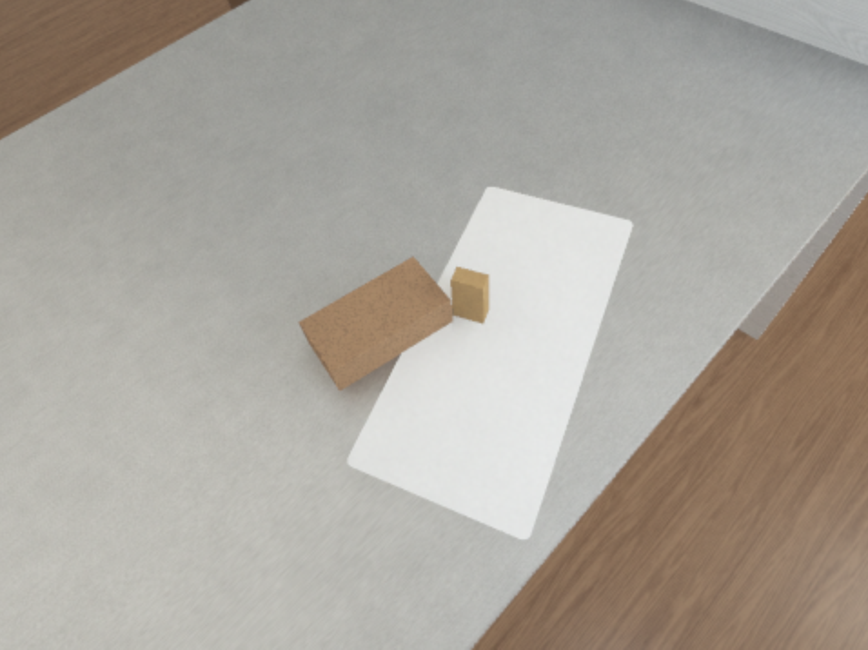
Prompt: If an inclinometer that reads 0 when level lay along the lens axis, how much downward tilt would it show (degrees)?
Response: 58°.

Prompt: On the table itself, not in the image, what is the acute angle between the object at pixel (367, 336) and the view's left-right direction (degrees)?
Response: 34°.

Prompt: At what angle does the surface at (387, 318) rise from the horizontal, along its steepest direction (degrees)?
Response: 0°.

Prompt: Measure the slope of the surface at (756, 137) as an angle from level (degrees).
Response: 0°.

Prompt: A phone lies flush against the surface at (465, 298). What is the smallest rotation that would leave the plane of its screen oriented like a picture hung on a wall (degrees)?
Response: 0°.

